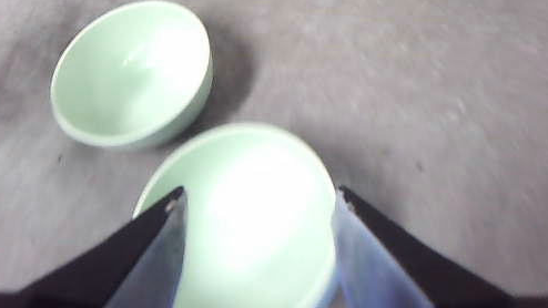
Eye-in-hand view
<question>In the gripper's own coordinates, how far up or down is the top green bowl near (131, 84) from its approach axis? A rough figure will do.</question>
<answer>8 cm down</answer>
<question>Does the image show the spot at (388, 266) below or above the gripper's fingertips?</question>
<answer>Below</answer>
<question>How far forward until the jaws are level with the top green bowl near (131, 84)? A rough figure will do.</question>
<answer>31 cm</answer>
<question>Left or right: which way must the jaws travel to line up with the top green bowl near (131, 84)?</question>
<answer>Left</answer>
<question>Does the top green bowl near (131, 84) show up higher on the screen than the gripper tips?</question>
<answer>Yes</answer>
